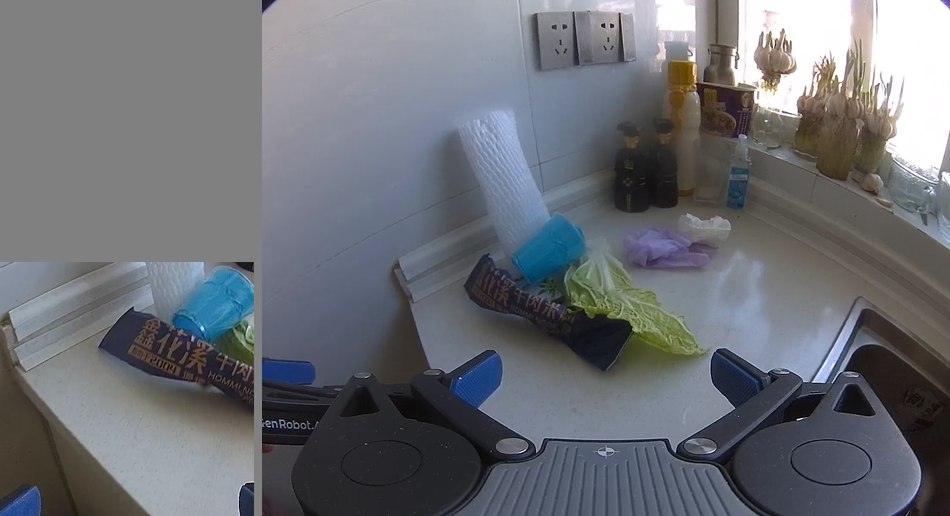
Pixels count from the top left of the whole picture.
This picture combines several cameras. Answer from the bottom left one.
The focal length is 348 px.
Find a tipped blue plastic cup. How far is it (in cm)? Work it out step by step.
Pixel: (216, 305)
Edges: (196, 285), (232, 327)
Size in pixels = sqrt((232 - 196)**2 + (327 - 285)**2) = 55 px
Physical size ~ 5.5 cm
Distance from the camera = focal length * physical size / size in pixels = 348 * 5.5 / 55 = 34.8 cm
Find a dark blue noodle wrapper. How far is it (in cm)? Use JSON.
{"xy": [218, 378], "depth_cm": 28.2}
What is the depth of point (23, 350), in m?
0.32
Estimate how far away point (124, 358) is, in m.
0.32
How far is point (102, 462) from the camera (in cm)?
27.0
